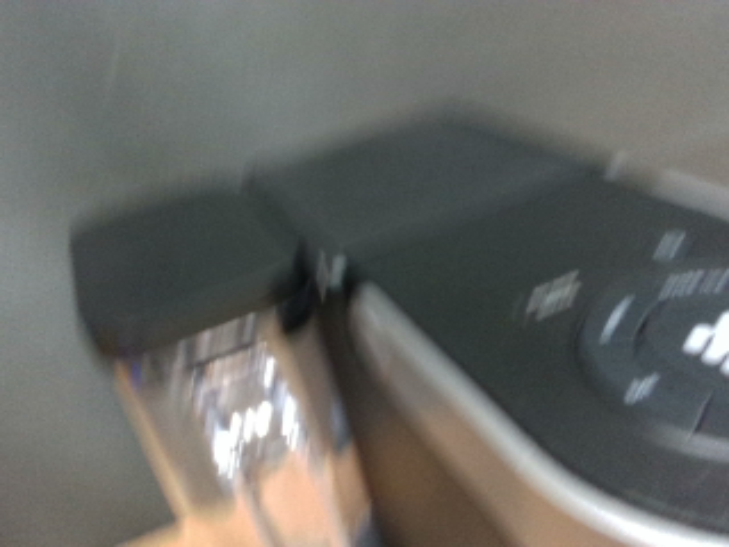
What's the z-distance of pixel (654, 345) from the camera?
a. 161mm
b. 264mm
c. 98mm
a.
please estimate depth for pixel (613, 454)
a. 137mm
b. 57mm
c. 88mm
a.
Is pixel (17, 461) at a shallower depth than pixel (206, 402)?
a. Yes
b. No
b.
Give me the depth of pixel (267, 124).
a. 429mm
b. 231mm
a.
